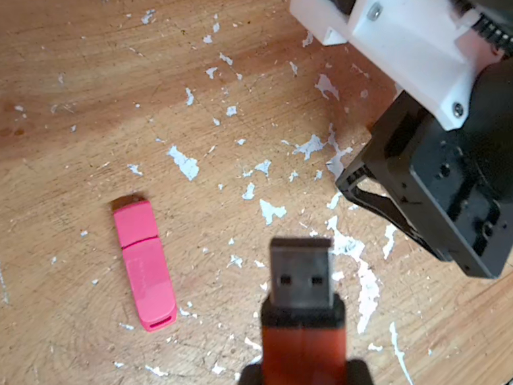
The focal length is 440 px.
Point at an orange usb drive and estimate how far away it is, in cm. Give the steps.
Position in the image: (301, 293)
Opposite edges: (262, 362), (345, 360)
Span in the image = sqrt((345 - 262)^2 + (362 - 360)^2) = 83 px
Physical span: about 1.5 cm
Distance = focal length * physical span / span in the image = 440 * 1.5 / 83 = 8.0 cm
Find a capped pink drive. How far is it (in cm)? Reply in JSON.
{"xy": [145, 267], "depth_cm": 21.8}
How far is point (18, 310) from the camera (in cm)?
20.1
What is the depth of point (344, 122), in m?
0.281
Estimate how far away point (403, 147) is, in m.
0.203
